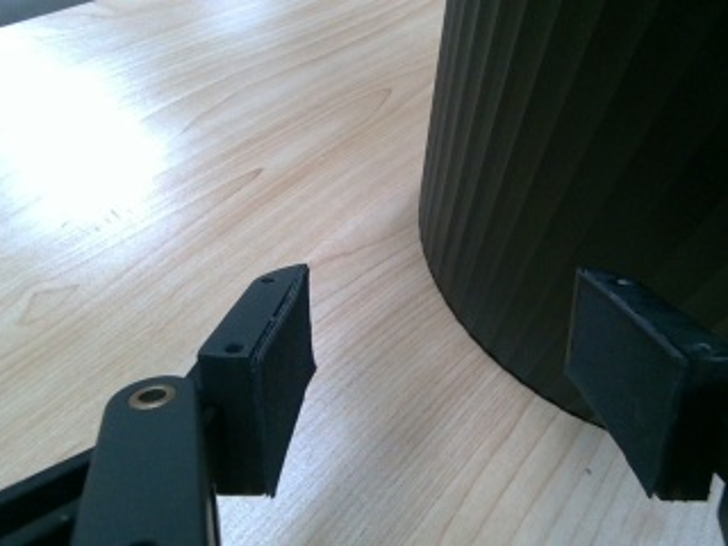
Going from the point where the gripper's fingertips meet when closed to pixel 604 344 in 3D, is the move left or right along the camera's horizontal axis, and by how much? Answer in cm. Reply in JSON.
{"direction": "right", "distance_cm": 2.7}

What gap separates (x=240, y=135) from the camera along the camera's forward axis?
25.0 cm

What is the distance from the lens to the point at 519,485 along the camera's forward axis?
0.514ft

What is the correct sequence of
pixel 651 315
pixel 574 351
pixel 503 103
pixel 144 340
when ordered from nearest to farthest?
pixel 651 315, pixel 574 351, pixel 503 103, pixel 144 340

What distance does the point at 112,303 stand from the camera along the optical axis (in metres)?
0.19

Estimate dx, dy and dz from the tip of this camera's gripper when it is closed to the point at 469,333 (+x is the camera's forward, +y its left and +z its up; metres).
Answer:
(0.075, -0.023, -0.016)

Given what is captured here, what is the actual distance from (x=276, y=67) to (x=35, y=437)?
221mm

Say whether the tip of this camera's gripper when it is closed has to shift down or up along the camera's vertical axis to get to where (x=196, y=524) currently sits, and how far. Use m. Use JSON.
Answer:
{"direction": "down", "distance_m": 0.018}

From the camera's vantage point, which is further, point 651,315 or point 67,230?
point 67,230

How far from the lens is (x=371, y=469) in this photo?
15.8 cm

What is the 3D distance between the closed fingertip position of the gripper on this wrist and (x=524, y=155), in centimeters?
4.8

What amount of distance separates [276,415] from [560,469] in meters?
0.12

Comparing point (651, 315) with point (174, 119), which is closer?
point (651, 315)

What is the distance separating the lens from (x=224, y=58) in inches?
11.49

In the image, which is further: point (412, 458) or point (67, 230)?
point (67, 230)

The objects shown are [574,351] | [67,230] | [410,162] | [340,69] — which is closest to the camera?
[574,351]

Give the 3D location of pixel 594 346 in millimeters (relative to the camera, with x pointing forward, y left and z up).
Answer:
(92, -44, -14)

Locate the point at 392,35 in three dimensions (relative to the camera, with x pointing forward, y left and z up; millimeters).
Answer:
(324, -19, 157)

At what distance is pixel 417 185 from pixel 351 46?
0.420 feet

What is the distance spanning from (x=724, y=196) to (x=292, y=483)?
0.14 meters

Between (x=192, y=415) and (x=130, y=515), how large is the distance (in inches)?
0.62

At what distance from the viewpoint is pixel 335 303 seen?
0.19m

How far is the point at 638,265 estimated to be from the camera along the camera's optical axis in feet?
0.36

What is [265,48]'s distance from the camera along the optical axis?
301 mm

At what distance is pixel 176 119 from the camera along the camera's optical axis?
25.5 cm

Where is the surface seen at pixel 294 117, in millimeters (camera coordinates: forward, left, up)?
(263, 36, 82)
